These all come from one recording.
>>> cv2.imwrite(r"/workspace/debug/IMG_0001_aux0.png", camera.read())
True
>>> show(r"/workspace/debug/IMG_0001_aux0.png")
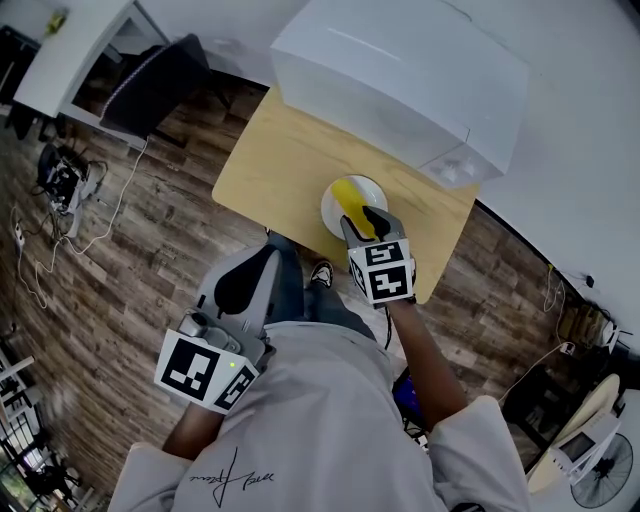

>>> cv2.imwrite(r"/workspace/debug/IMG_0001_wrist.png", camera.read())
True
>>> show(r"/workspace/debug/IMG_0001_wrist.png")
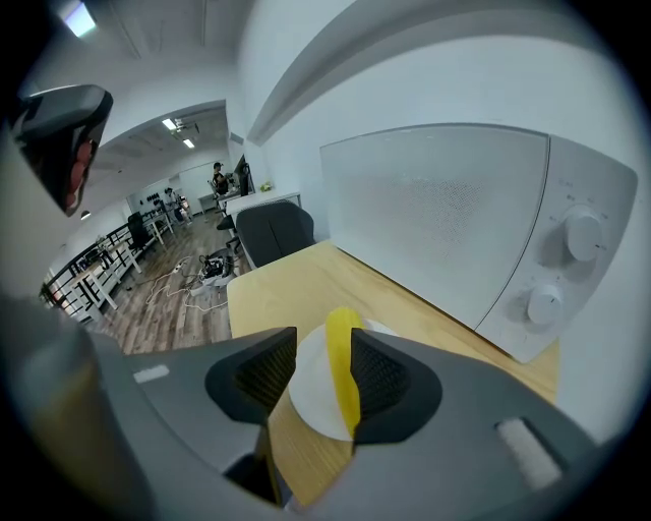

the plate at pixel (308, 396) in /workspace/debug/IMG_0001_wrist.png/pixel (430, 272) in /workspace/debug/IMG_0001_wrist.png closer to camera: the plate at pixel (308, 396) in /workspace/debug/IMG_0001_wrist.png
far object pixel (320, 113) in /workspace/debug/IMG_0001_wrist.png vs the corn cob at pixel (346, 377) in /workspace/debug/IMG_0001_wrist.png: pixel (320, 113) in /workspace/debug/IMG_0001_wrist.png
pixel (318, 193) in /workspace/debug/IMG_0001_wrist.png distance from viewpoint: 101 centimetres
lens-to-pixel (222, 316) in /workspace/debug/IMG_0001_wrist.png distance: 116 centimetres
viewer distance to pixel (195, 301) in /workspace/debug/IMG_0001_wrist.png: 131 centimetres
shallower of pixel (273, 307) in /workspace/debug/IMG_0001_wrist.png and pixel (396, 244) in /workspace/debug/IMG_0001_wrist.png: pixel (396, 244) in /workspace/debug/IMG_0001_wrist.png
